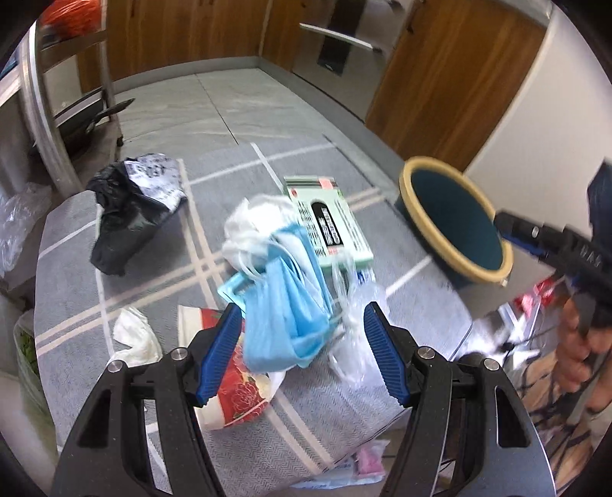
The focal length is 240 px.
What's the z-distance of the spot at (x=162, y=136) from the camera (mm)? 668 millimetres
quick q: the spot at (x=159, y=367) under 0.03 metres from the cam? No
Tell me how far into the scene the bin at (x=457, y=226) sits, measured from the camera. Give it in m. 0.437 metres
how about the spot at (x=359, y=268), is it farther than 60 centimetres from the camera No
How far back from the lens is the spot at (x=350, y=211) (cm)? 27.2 centimetres
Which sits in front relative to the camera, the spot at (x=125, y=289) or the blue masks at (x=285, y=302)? The blue masks at (x=285, y=302)
